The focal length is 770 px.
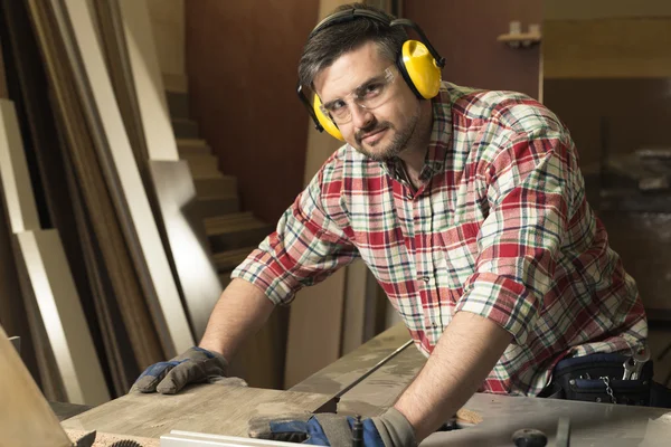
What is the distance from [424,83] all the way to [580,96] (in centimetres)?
161

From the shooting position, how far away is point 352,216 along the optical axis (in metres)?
1.98

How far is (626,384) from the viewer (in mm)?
1790

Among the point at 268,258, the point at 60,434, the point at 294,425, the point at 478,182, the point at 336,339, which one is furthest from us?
the point at 336,339

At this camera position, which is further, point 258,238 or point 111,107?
point 258,238

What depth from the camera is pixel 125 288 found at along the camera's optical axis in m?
3.03

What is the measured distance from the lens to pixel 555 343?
182 cm

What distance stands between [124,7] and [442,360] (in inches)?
98.1

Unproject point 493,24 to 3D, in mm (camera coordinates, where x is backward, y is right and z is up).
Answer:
(-3955, 816, 1030)

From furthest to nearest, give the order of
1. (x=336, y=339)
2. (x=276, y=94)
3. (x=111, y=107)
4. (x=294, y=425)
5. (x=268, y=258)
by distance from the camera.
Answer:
(x=276, y=94) > (x=336, y=339) > (x=111, y=107) > (x=268, y=258) > (x=294, y=425)

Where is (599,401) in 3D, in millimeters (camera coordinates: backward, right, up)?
(-1787, 616, -416)

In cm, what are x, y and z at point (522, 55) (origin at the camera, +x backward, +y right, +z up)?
(-390, 95, 86)

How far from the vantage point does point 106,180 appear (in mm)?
3014

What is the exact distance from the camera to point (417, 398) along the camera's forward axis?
4.36 feet

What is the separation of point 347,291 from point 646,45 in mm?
1768

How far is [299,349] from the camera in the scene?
394 centimetres

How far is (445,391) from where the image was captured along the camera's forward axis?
1348 mm

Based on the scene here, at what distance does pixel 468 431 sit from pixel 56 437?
79 cm

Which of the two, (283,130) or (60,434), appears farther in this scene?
(283,130)

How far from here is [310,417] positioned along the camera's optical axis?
4.25 feet

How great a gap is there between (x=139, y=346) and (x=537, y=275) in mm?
2031

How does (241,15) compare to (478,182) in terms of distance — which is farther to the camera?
(241,15)

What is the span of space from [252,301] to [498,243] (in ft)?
2.66
